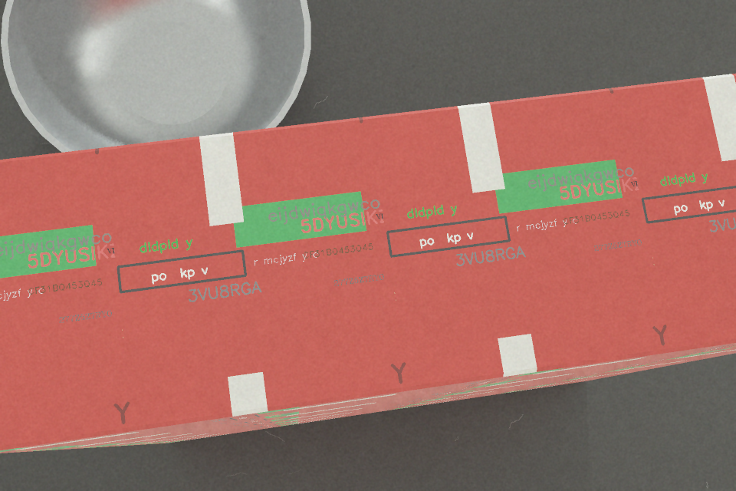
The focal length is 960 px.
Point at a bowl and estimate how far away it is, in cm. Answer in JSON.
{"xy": [153, 67], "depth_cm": 48.2}
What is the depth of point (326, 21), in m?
0.498
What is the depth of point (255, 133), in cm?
19.2
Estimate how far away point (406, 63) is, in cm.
49.7
